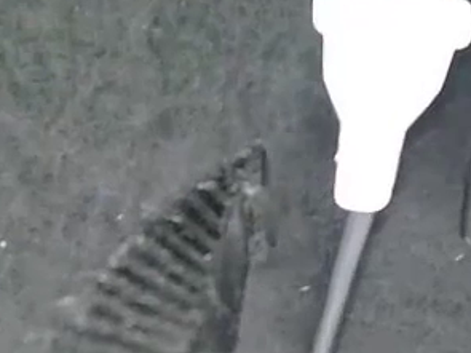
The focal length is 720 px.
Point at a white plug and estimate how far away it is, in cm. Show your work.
Position in the image: (391, 37)
Endpoints: (323, 62), (467, 45)
Size in pixels = sqrt((467 - 323)^2 + (62 - 45)^2) = 145 px
True size ≈ 2.4 cm
Depth = focal length * true size / size in pixels = 720 * 2.4 / 145 = 11.9 cm
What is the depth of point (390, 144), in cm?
12.1
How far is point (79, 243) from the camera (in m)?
0.143
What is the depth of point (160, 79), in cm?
12.5
